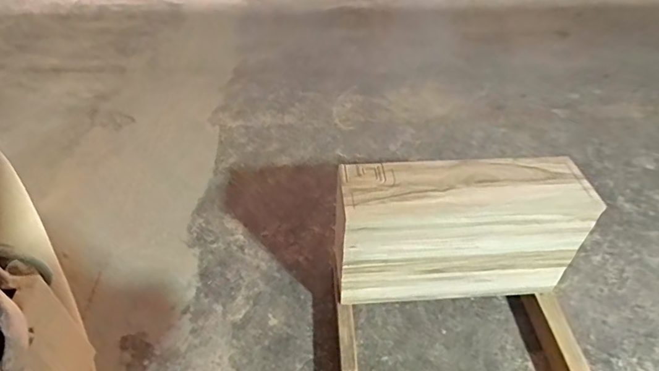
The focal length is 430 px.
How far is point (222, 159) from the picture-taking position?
6.587 ft

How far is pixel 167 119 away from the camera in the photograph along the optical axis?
2285mm

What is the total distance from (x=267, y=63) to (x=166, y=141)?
826mm

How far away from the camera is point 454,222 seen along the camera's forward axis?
1.12m

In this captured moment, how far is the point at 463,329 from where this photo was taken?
4.581ft

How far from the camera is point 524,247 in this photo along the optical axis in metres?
1.22

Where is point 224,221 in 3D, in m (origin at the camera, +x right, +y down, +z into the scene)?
(-0.423, 0.143, 1.741)

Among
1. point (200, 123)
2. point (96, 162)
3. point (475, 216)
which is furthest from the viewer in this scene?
point (200, 123)

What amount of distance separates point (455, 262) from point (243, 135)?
130.0cm

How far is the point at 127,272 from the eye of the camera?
157.1 centimetres

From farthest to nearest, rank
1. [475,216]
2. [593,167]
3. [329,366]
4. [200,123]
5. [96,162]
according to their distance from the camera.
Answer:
[200,123]
[96,162]
[593,167]
[329,366]
[475,216]

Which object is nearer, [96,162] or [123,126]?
[96,162]

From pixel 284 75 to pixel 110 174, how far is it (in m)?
1.08

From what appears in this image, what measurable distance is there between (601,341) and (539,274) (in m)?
0.29

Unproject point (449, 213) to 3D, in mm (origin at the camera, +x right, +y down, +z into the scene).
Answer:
(311, 73, 1124)

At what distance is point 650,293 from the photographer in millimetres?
1430

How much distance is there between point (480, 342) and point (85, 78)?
2.41 meters

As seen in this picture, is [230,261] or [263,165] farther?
[263,165]

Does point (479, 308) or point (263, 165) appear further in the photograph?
point (263, 165)

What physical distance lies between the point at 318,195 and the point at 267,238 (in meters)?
0.29

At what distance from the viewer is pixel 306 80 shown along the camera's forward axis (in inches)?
90.95

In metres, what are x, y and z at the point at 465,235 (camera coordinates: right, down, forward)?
(0.368, 0.136, 1.165)

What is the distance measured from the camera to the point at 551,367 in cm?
124.7
